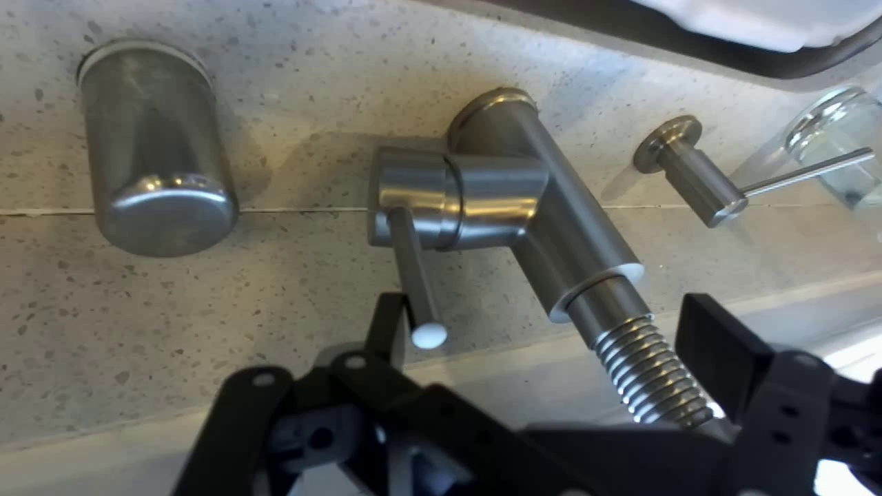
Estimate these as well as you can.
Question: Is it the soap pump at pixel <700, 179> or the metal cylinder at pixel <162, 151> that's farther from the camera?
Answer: the soap pump

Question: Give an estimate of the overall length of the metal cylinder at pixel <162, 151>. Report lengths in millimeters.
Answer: 77 millimeters

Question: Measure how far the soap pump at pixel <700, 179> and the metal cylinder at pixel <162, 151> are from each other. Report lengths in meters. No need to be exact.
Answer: 0.32 meters

